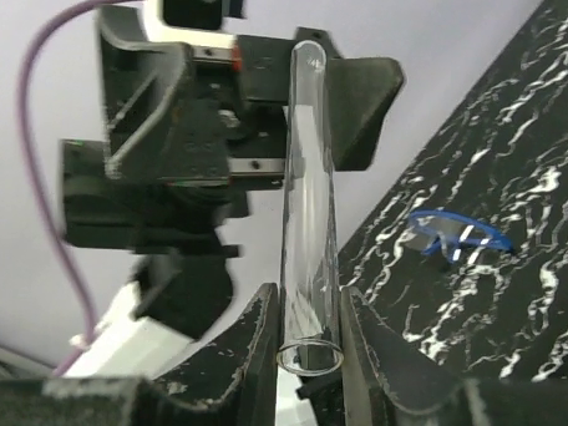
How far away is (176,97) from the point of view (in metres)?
0.191

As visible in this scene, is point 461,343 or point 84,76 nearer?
point 461,343

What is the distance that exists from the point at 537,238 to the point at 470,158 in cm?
19.0

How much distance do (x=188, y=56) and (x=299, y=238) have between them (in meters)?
0.082

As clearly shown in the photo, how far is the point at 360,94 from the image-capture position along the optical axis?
241mm

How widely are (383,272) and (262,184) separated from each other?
45.6 cm

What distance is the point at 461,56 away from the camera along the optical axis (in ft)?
2.722

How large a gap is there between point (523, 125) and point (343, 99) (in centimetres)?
52.8

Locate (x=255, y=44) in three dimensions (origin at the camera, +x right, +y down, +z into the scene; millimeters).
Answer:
(-17, -104, 307)

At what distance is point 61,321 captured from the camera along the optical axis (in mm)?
692

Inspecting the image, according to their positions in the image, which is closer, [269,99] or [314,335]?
[314,335]

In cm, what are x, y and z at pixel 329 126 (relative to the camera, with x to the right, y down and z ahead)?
(1.9, -3.6, 20.4)

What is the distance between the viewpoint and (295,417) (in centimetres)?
45.7

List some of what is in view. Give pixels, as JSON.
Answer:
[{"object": "clear glass test tube", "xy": [310, 179]}]

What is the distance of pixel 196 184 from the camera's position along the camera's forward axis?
0.251 m

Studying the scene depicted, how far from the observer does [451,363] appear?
0.280 feet

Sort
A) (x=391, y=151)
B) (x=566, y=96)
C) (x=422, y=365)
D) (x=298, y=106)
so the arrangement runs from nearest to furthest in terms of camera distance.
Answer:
(x=422, y=365)
(x=298, y=106)
(x=566, y=96)
(x=391, y=151)

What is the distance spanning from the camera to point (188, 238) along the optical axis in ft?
1.175
